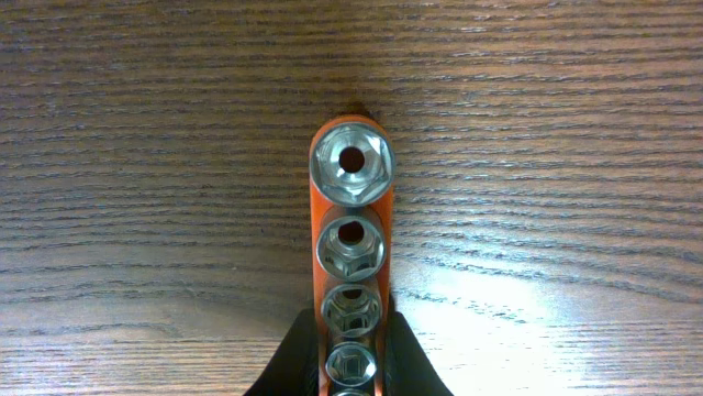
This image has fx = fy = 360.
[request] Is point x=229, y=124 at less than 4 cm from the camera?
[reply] no
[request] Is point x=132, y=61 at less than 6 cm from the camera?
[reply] no
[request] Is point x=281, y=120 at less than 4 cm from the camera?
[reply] no
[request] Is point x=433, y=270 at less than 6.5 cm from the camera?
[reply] no
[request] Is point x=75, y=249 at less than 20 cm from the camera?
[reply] yes
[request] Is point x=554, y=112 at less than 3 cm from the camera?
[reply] no
